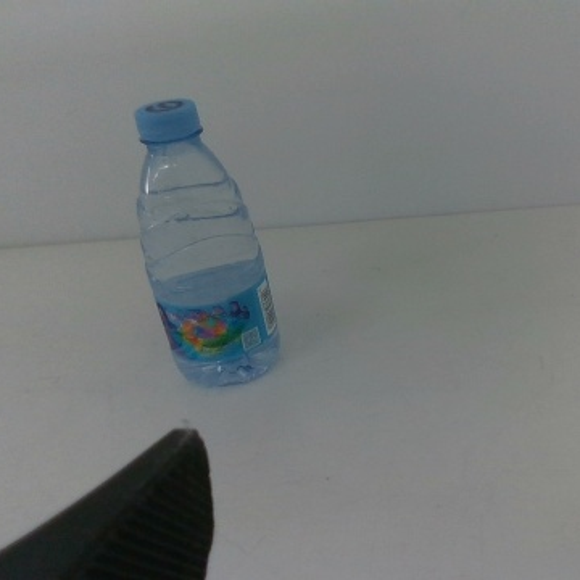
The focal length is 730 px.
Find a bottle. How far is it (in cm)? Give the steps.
Location: (202, 248)
Endpoints: (155, 104), (241, 382)
Span in the image = √((241 − 155)² + (382 − 104)²) = 291 px
Actual span ≈ 16.8 cm
Depth = focal length × actual span / span in the image = 730 × 16.8 / 291 = 42.1 cm
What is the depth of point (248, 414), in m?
0.420
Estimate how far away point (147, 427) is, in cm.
41.9
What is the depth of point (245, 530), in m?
0.343
